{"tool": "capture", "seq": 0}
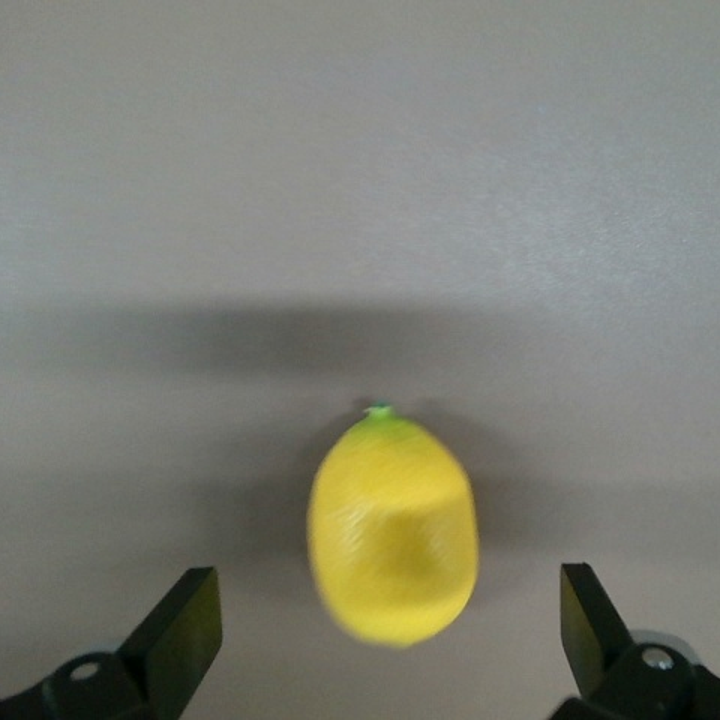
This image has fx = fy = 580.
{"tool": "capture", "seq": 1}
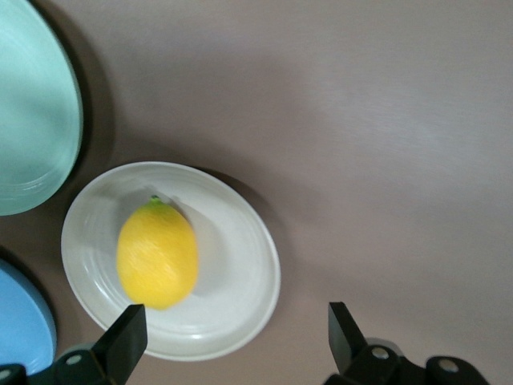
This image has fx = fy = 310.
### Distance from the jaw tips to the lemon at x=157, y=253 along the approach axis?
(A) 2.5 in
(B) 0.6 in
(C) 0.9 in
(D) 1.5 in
(A) 2.5 in

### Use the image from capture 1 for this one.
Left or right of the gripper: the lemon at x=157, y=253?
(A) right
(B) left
(B) left

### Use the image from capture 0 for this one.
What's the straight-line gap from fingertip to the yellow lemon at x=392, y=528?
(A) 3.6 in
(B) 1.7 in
(B) 1.7 in

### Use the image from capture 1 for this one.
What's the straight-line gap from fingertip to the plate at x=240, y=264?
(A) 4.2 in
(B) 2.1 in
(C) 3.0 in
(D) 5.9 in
(A) 4.2 in

